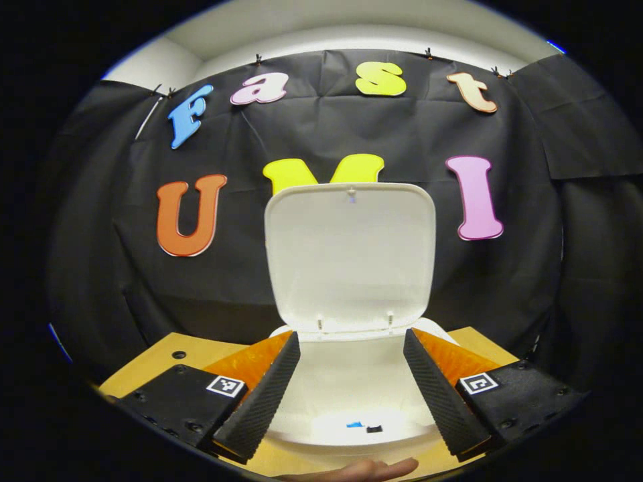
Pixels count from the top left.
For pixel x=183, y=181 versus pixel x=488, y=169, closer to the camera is pixel x=488, y=169.
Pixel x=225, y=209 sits 53 centimetres from the camera.
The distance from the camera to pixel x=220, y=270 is 52 centimetres.
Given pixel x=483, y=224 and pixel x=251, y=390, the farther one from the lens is pixel x=483, y=224.
